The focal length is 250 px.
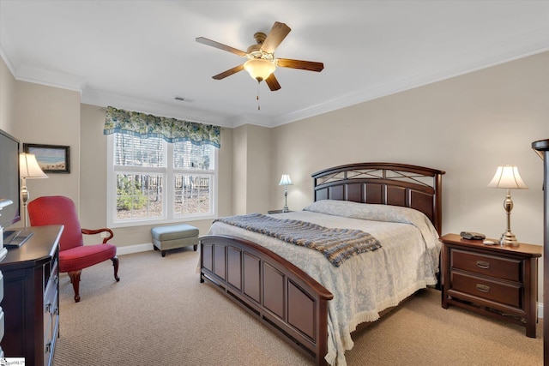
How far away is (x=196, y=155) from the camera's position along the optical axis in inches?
207

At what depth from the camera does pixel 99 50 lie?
2711mm

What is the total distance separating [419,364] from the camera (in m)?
1.80

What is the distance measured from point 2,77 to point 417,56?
14.6ft

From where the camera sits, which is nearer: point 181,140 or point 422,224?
point 422,224

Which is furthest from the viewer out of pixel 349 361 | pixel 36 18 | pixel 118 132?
pixel 118 132

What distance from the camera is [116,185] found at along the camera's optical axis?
436 cm

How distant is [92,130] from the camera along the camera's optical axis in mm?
4098

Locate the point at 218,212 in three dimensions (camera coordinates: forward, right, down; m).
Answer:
(5.50, -1.22, 0.63)

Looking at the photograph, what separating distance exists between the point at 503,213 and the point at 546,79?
132 cm

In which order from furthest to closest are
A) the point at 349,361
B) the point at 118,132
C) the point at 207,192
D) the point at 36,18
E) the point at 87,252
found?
1. the point at 207,192
2. the point at 118,132
3. the point at 87,252
4. the point at 36,18
5. the point at 349,361

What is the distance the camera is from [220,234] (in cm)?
294

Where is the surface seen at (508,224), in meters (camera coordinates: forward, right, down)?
(2.36, 2.17, 0.38)

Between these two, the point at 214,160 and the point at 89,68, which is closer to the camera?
the point at 89,68

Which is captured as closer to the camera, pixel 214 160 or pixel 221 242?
pixel 221 242

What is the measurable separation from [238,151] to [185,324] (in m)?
3.79

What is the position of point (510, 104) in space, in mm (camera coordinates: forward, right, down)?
(2586, 2404, -803)

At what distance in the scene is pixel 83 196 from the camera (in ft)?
13.3

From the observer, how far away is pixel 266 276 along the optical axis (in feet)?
7.25

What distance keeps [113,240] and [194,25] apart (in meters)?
3.72

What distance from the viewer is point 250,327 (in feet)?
7.41

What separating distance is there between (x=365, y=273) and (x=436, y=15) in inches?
87.0

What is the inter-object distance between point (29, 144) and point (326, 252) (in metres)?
3.83
